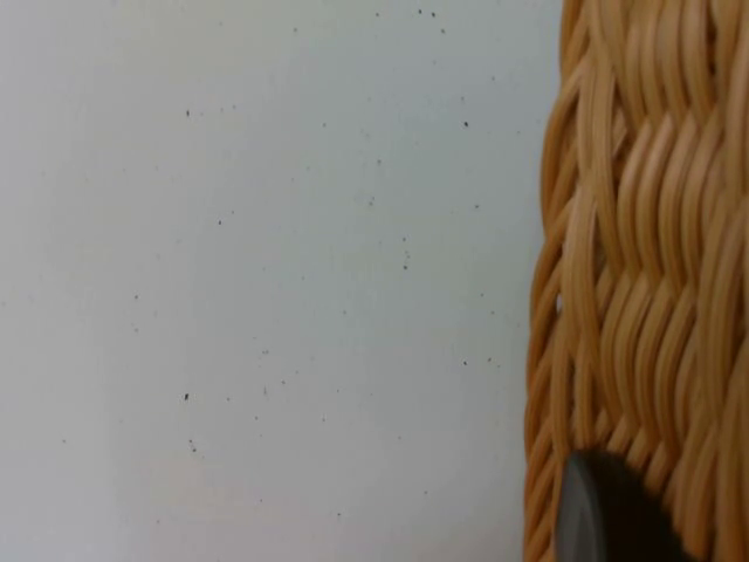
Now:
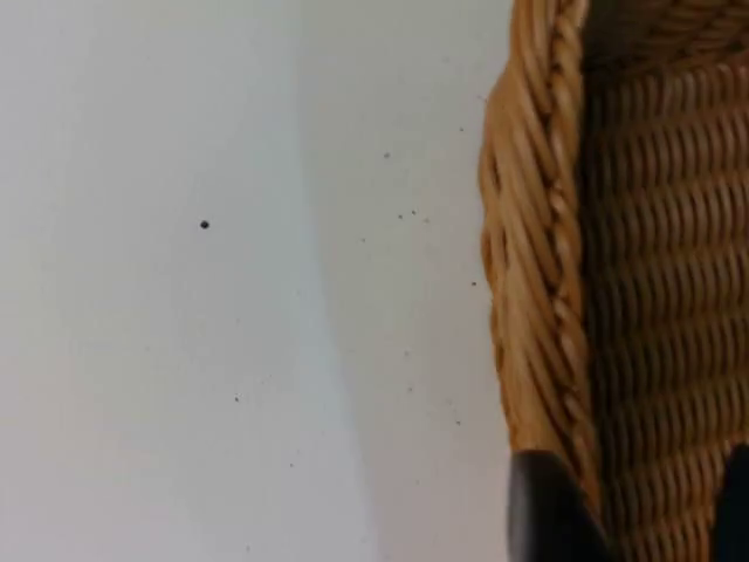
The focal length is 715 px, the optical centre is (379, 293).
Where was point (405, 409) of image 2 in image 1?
[349, 223]
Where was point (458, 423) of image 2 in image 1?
[395, 267]
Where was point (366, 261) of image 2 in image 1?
[367, 44]
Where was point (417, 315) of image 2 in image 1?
[396, 129]
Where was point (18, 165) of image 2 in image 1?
out of view
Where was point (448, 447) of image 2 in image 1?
[377, 289]
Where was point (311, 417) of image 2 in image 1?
[251, 180]
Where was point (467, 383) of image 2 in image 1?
[419, 229]
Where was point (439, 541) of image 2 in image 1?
[332, 388]
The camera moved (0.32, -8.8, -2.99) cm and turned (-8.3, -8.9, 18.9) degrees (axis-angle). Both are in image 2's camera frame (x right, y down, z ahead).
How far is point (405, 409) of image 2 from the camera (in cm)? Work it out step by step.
Same point in image 1: (349, 223)
Lens distortion: small
Without the rotation = (349, 223) rotated by (8.3, 8.9, -18.9) degrees = (420, 113)
Shift in y = 113 − 409 = -296 px
Pixels from centre = 113 − 293 = -180 px
Depth = (focal length × move down − pixels from centre × move ahead) ÷ shift = (715 × (-8.8) − (-180) × (-2.99)) ÷ (-296) = (-6292 − 538.2) ÷ (-296) = -6830.2 ÷ (-296) = 23.1 cm
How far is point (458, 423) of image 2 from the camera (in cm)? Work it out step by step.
Same point in image 1: (395, 267)
Lens distortion: small
Without the rotation = (395, 267) rotated by (8.3, 8.9, -18.9) degrees = (480, 140)
Shift in y = 140 − 423 = -283 px
Pixels from centre = 140 − 293 = -153 px
Depth = (focal length × move down − pixels from centre × move ahead) ÷ shift = (715 × (-8.8) − (-153) × (-2.99)) ÷ (-283) = (-6292 − 457.47) ÷ (-283) = -6749.47 ÷ (-283) = 23.8 cm
